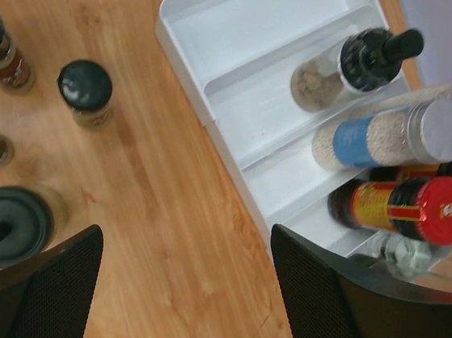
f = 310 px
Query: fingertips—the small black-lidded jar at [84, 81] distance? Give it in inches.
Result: 6.4
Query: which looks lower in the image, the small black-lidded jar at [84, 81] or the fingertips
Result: the fingertips
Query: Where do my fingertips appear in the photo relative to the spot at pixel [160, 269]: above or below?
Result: above
